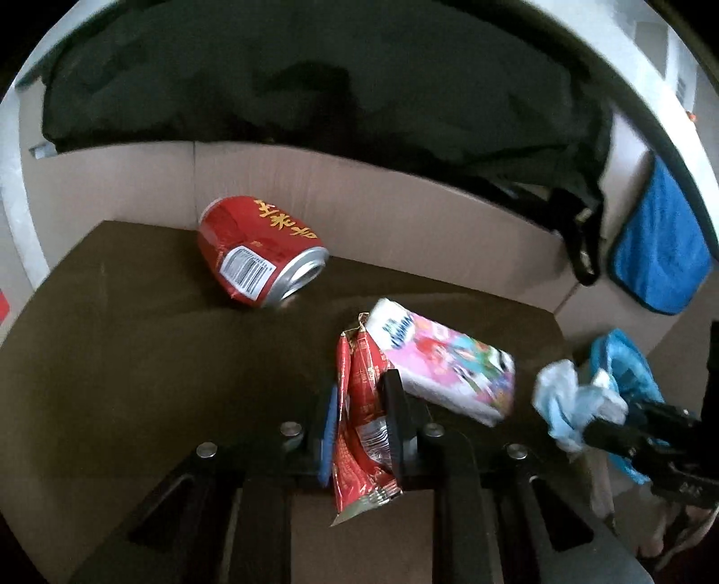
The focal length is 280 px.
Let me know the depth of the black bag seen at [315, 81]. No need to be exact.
142 millimeters
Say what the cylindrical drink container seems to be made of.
It seems to be made of metal, probably aluminum.
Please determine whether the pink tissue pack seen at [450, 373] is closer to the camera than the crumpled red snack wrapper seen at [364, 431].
no
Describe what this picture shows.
A black gripper holds a crumpled red wrapper over a dark brown surface where a dented red can and a pink and white packet lie, with a large black fabric item behind and another gripper holding pale crumpled material at the right.
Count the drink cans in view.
One can
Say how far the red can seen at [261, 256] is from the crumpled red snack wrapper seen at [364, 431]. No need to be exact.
122 millimeters
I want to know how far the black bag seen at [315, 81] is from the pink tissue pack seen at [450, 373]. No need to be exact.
215 millimeters
